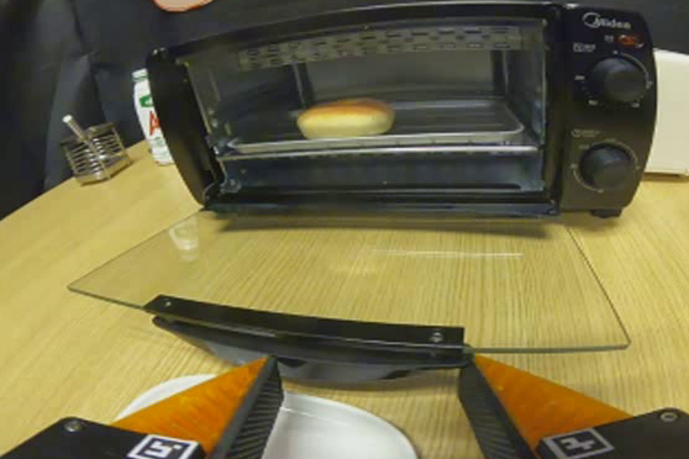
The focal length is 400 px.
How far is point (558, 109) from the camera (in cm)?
22.0
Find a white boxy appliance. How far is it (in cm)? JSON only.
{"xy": [682, 112], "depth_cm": 26.6}
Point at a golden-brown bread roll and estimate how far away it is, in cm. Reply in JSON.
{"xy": [346, 120], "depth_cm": 30.3}
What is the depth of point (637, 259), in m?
0.233
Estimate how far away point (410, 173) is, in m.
0.307
